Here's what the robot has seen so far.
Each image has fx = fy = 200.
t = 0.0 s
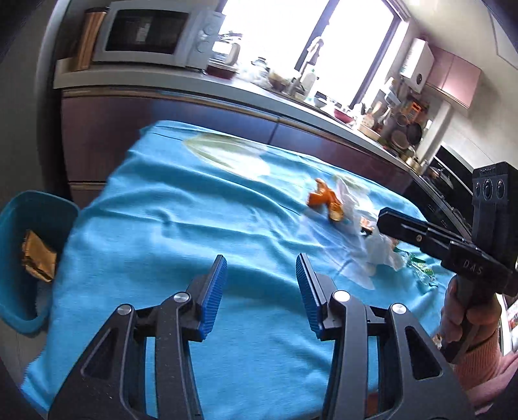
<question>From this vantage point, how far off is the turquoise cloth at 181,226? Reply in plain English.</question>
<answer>Somewhere near 0.158 m.</answer>
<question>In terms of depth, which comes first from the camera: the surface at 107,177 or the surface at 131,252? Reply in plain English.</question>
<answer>That's the surface at 131,252.</answer>
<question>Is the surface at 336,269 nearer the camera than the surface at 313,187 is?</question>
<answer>yes</answer>
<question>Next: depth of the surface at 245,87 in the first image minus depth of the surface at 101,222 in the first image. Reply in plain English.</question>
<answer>Around 0.426 m deeper.</answer>
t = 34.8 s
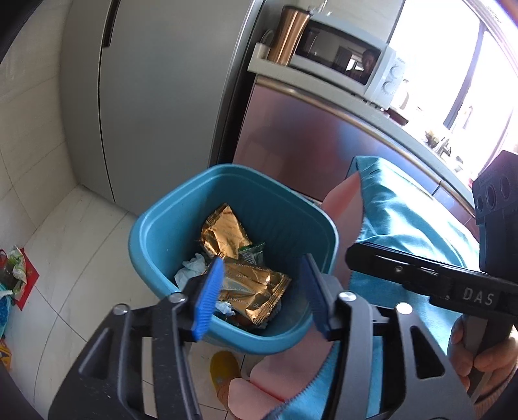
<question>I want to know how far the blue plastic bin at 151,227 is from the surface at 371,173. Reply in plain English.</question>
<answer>Best guess: 0.328 m.</answer>
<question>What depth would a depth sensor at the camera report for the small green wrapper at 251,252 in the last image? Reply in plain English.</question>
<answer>About 0.275 m from the camera.</answer>
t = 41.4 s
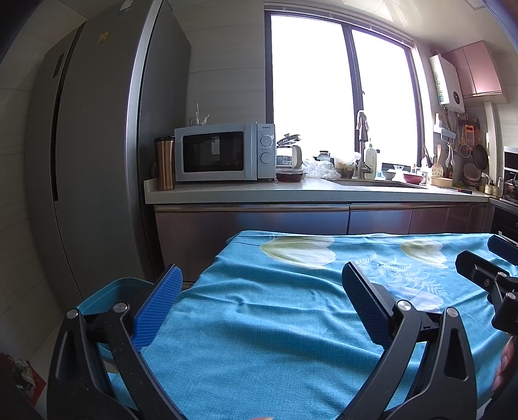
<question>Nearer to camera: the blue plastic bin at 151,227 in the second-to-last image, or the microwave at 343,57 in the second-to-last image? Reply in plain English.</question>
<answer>Looks like the blue plastic bin.</answer>
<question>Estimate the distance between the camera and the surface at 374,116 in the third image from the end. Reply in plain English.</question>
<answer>It's 1.298 m away.</answer>
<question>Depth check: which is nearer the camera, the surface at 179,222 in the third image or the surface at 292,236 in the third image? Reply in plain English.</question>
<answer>The surface at 292,236 in the third image is closest.</answer>
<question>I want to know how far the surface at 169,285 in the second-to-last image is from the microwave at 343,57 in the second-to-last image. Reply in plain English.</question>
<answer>I'd say 0.730 m.</answer>
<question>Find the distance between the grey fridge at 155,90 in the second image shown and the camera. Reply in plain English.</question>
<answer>0.418 m or so.</answer>
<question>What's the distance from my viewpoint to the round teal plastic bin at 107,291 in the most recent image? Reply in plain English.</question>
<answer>Depth: 0.275 m.</answer>
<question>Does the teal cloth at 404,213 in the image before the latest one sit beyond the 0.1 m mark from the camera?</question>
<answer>yes</answer>
